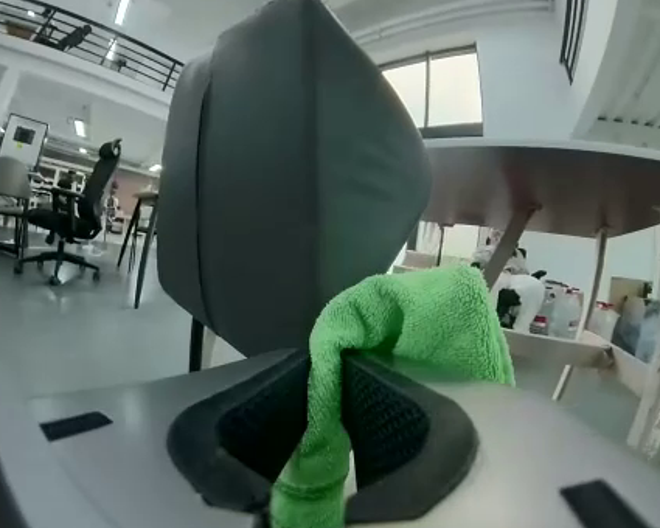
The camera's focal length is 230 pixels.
Operator: As seen in the photo, which lies farther from the camera: the spot at pixel (239, 204) or the spot at pixel (452, 70)?
Robot: The spot at pixel (452, 70).
Operator: Is the spot at pixel (267, 89) in excess of 9.7 inches from the lens? Return a boolean.
Robot: False
Operator: I'm trying to figure out if the spot at pixel (193, 159) or the spot at pixel (140, 323) is closer to the camera. Which?
Robot: The spot at pixel (193, 159).
Operator: Which is the closer of the two, the spot at pixel (196, 42) or the spot at pixel (165, 303)?
Robot: The spot at pixel (165, 303).
Operator: How far is the spot at pixel (196, 42) away from the spot at pixel (452, 70)?
Robot: About 207.5 inches.
